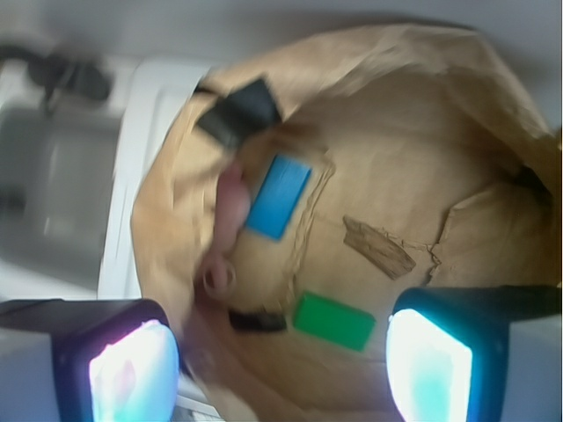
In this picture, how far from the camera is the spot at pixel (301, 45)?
12.6 cm
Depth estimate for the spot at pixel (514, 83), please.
12.3 cm
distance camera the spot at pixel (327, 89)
13.0 cm
